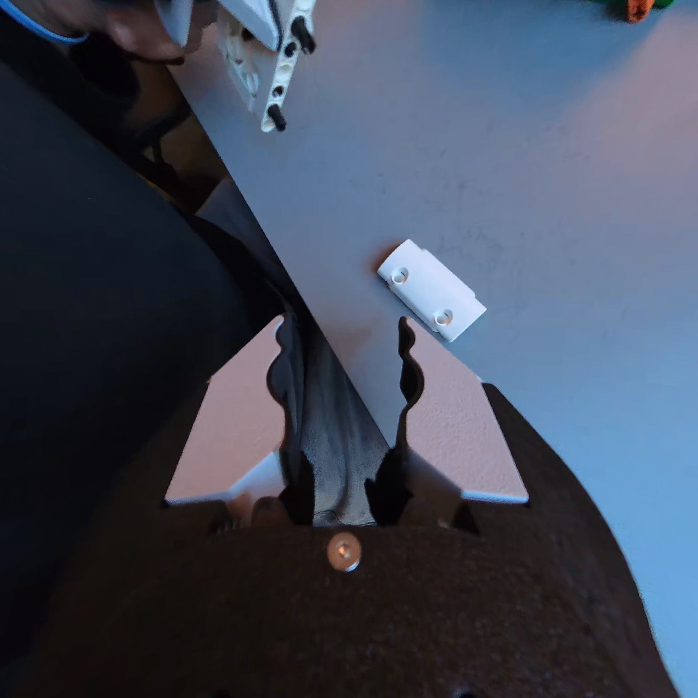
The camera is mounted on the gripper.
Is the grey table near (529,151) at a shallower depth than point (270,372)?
nope
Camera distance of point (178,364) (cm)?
18.8 centimetres
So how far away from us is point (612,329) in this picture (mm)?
143 millimetres
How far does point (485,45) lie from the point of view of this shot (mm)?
165 millimetres
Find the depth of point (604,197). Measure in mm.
147 millimetres
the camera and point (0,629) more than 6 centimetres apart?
yep
